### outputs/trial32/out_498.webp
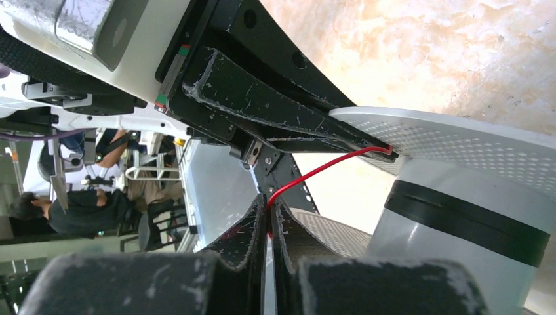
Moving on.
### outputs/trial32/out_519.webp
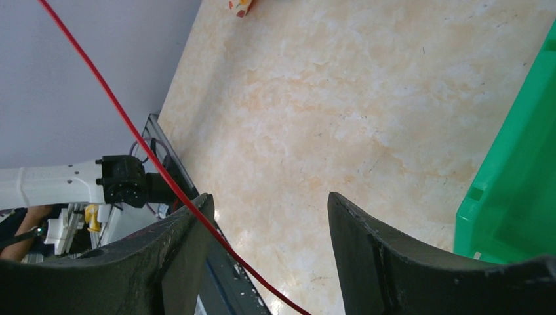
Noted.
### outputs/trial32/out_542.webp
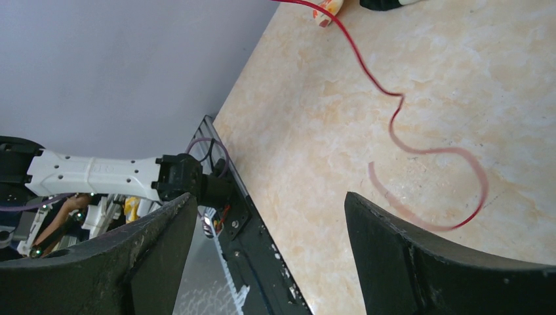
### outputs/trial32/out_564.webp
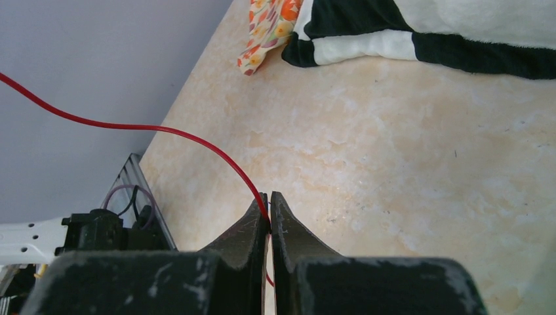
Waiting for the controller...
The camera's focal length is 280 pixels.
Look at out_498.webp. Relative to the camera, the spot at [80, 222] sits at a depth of 256.1cm.
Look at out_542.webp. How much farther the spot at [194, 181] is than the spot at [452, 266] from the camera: 43.9cm.
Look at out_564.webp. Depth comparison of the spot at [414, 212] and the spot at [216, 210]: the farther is the spot at [216, 210].
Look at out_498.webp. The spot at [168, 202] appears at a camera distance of 315.7cm.
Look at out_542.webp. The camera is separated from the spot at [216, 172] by 63.3cm.
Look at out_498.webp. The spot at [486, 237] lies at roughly 12.7cm from the camera.
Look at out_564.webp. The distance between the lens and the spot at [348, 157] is 34.2cm.
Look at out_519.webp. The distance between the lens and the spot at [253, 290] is 40.1cm.
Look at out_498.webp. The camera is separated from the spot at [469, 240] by 12.9cm.
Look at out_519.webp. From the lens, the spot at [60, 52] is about 62.7cm away.
